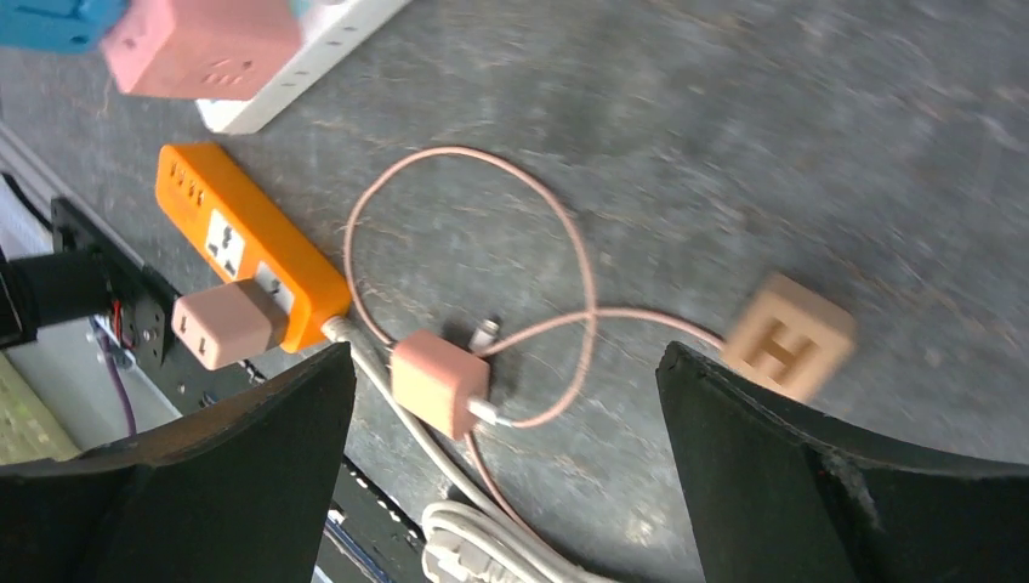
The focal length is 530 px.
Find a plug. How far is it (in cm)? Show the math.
Pixel: (229, 321)
Edges: (217, 287), (243, 359)
Span in pixels = √((243 - 217)² + (359 - 287)²) = 77 px
Real span ≈ 4.4 cm
Depth = focal length × real span / span in pixels = 530 × 4.4 / 77 = 30.3 cm
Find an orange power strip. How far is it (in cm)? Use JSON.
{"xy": [212, 201], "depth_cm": 31.7}
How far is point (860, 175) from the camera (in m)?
0.171
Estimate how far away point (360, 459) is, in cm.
35.5
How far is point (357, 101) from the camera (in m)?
0.278
